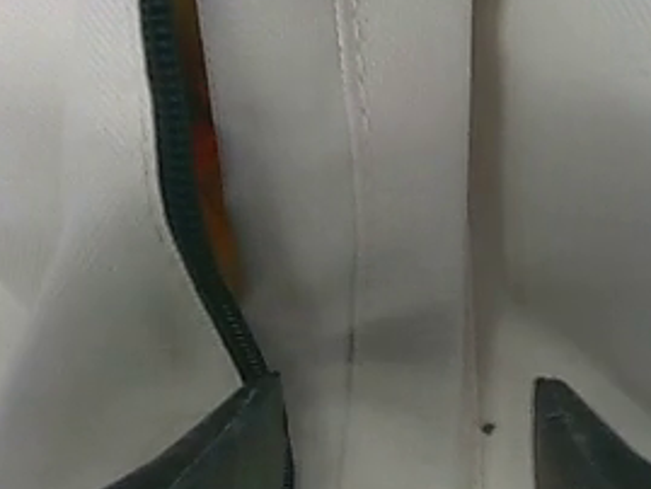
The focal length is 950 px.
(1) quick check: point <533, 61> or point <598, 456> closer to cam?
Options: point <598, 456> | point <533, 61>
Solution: point <598, 456>
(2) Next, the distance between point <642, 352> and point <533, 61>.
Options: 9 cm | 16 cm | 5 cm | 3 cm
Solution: 5 cm
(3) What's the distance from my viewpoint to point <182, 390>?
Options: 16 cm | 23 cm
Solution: 16 cm
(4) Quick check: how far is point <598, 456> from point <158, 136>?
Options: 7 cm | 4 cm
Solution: 7 cm
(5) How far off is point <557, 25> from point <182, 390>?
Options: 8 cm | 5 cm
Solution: 8 cm
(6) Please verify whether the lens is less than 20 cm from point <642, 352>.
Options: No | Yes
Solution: Yes
